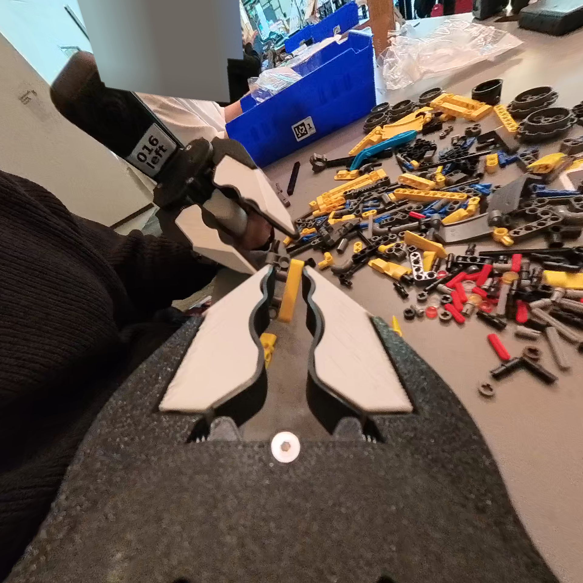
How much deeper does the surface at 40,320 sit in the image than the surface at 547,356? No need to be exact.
8 centimeters

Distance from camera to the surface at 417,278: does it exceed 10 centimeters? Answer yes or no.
Yes

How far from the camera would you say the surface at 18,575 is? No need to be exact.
4 centimeters

